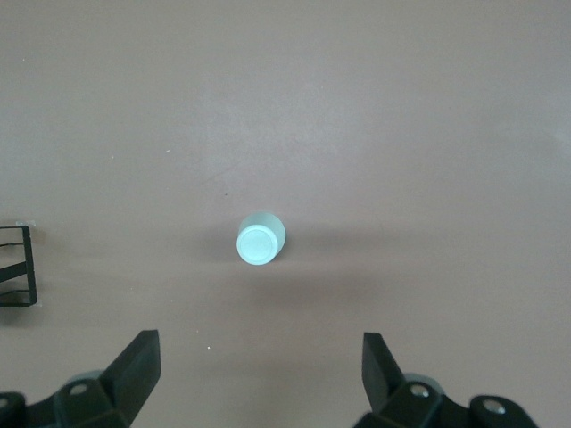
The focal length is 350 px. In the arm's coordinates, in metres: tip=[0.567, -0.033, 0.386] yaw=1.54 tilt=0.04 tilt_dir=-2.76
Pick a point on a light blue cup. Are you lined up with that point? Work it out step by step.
Light blue cup: pixel (260, 241)
Spot straight below the gripper: (281, 236)
Offset right in the picture ≈ -0.027 m
Offset up in the picture ≈ 0.000 m
Picture right, in the arm's axes = (cos(yaw), sin(yaw)) = (cos(1.54), sin(1.54)) = (0.031, 1.000)
Picture up, in the arm's axes = (-sin(yaw), cos(yaw)) = (-1.000, 0.031)
Move = offset right * picture right + offset up * picture up = -0.027 * (0.031, 1.000) + 0.000 * (-1.000, 0.031) = (-0.001, -0.027) m
Target = tip + move = (0.567, -0.033) + (-0.001, -0.027) = (0.566, -0.060) m
Length of the move = sqrt((-0.001)^2 + (-0.027)^2) = 0.027 m
Lined up (within 0.02 m)? 0.027 >= 0.02, so no
